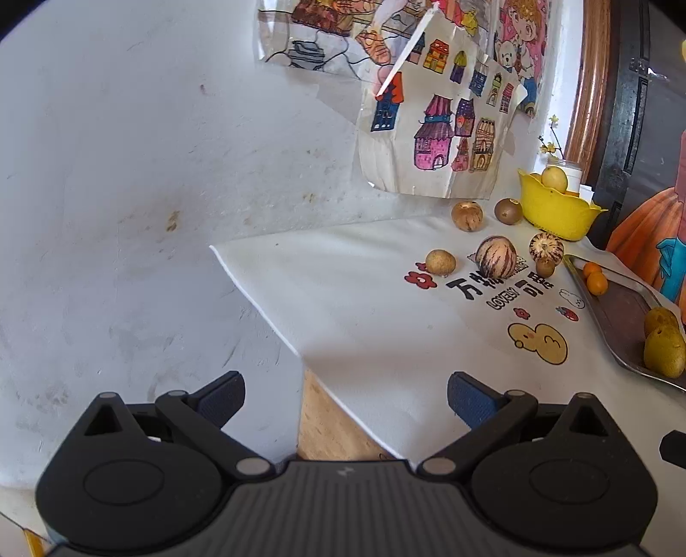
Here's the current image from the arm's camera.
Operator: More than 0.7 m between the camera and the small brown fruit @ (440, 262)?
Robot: no
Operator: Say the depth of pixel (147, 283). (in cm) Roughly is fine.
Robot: 26 cm
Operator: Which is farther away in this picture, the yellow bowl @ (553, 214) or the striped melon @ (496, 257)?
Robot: the yellow bowl
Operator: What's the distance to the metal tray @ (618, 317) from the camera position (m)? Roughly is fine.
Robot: 0.31 m
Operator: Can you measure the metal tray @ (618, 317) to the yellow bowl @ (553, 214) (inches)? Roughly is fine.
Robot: 11 in
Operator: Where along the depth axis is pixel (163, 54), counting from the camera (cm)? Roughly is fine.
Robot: 16 cm
